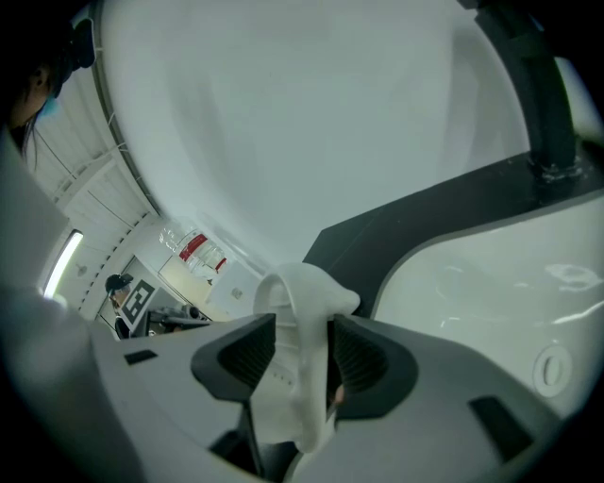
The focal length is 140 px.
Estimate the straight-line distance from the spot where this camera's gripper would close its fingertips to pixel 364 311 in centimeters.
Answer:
7.4

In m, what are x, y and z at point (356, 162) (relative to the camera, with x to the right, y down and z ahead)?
(0.080, -0.115, 0.183)

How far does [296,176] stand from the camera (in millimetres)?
256

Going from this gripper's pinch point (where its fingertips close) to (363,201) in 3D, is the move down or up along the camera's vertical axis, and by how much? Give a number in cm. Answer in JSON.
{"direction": "up", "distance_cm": 12.2}

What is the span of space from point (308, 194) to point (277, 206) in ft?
0.34

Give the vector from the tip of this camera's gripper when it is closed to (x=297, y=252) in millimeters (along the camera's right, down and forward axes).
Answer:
(-6, -16, 385)

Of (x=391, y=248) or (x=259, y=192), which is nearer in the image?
(x=391, y=248)

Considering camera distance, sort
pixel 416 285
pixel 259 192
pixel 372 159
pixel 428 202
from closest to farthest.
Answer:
pixel 416 285
pixel 428 202
pixel 372 159
pixel 259 192

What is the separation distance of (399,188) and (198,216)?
102.9 cm

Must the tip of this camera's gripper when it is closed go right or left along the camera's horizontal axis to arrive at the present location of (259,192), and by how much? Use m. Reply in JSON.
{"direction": "left", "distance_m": 0.102}

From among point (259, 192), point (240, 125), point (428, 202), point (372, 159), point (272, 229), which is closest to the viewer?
point (428, 202)

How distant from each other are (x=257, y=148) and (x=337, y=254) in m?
0.25

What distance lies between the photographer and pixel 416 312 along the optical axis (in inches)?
3.54

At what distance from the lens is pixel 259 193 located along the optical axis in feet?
1.15

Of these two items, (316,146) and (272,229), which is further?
(272,229)

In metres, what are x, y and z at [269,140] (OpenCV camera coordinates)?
(-0.057, -0.181, 0.218)

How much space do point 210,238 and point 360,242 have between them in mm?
895

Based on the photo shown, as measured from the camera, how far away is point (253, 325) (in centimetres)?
8.0

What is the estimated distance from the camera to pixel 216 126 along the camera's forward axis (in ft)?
0.77

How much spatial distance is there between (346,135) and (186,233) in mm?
968

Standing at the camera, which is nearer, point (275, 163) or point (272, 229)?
point (275, 163)

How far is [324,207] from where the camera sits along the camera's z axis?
282 millimetres

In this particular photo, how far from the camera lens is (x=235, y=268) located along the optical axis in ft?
2.56

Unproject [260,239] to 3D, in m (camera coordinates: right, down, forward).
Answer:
(-0.164, -0.010, 0.564)

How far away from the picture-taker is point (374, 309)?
0.12 meters

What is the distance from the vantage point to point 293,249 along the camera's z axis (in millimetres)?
495

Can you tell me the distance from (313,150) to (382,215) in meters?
0.15
